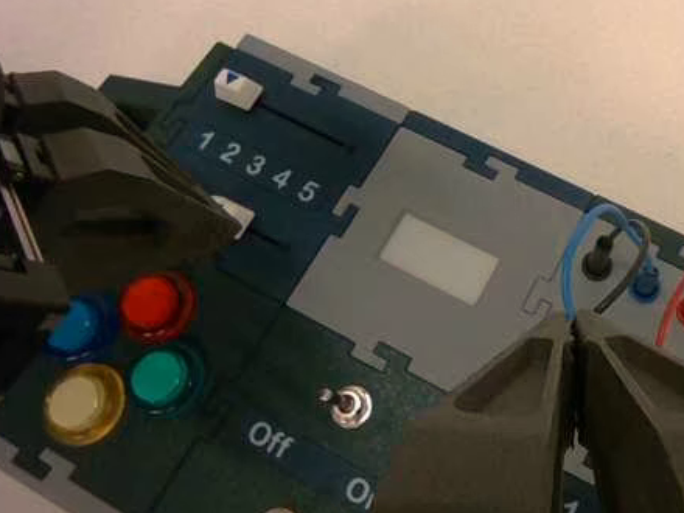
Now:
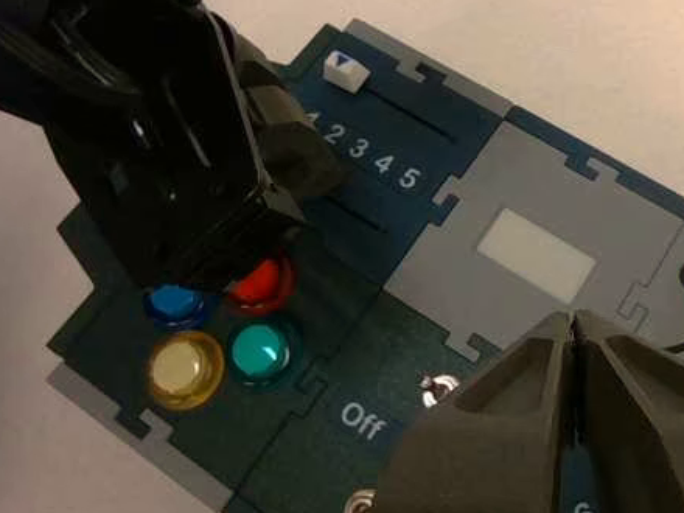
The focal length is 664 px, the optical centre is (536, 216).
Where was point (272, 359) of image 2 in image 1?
[175, 385]
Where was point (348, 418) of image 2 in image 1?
[257, 438]
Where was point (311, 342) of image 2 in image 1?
[214, 365]
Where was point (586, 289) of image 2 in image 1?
[490, 288]
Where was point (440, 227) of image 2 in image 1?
[341, 238]
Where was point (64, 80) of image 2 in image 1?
moved
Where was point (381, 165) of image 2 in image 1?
[279, 180]
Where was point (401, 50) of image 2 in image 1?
[295, 63]
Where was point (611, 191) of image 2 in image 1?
[511, 189]
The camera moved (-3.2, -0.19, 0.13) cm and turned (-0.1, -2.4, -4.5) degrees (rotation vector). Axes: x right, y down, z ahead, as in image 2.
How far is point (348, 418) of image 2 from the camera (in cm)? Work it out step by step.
Match in image 1: (257, 438)
Lens distortion: small
With the camera's turn undone = (257, 438) rotated by (0.1, 2.4, 4.5) degrees = (273, 412)
Shift in x = 273 - 348 = -75 px
Pixels from centre = 273 - 536 = -263 px
Depth = (focal length * move right - pixels from centre * move ahead) / shift = (664 * (-3.2) - (-263) * 0.13) / (-75) = (-2124.8 - (-34.19)) / (-75) = -2090.61 / (-75) = 27.9 cm
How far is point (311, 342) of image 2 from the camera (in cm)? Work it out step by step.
Match in image 1: (214, 365)
Lens distortion: small
With the camera's turn undone = (214, 365) rotated by (0.1, 2.4, 4.5) degrees = (237, 337)
Shift in x = 237 - 311 = -74 px
Pixels from centre = 237 - 536 = -299 px
Depth = (focal length * move right - pixels from centre * move ahead) / shift = (664 * (-3.2) - (-299) * 0.13) / (-74) = (-2124.8 - (-38.87)) / (-74) = -2085.93 / (-74) = 28.2 cm
